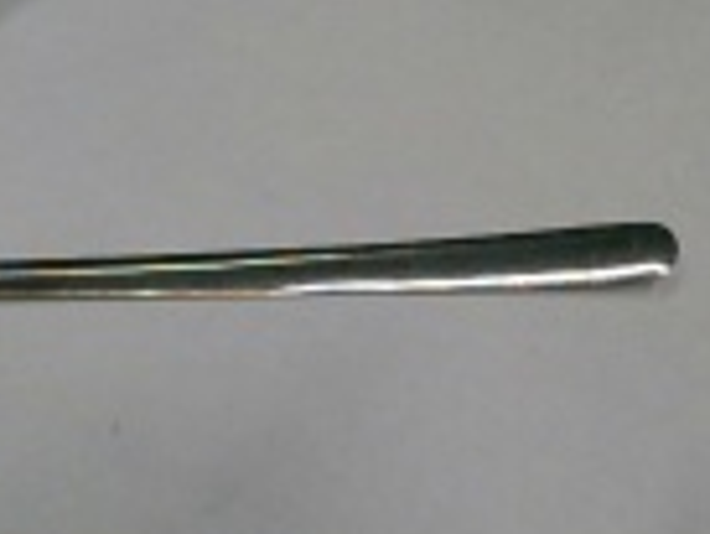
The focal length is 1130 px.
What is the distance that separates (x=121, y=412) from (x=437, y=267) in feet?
0.185

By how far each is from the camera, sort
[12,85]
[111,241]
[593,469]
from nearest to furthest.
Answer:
[593,469]
[111,241]
[12,85]

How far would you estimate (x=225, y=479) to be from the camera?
0.149 m

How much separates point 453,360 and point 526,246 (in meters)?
0.028

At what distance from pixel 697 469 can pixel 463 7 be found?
112 millimetres

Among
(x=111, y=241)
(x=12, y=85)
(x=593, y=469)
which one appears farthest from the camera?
(x=12, y=85)

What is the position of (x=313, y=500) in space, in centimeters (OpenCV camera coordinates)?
(-0.6, 3.1, 14.9)

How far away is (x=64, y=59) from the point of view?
20.7 centimetres

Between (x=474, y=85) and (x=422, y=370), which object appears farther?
(x=474, y=85)

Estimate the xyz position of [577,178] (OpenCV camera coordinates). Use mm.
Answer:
(39, -15, 200)

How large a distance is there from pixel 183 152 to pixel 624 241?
2.95 inches

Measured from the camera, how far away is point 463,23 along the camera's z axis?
0.753 ft

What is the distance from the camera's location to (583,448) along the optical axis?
0.524 ft

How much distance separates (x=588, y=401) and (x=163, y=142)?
8.4cm

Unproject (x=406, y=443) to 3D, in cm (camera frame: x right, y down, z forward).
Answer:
(0.7, 2.5, 15.7)

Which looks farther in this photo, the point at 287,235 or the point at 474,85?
the point at 474,85

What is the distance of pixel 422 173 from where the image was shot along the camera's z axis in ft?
0.645

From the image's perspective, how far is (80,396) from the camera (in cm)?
15.6

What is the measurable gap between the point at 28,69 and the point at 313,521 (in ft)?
0.340

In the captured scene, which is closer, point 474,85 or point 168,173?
point 168,173

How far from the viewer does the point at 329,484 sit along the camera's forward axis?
15.0 cm

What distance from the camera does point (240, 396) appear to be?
15.9 cm

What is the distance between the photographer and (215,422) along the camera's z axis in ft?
0.510
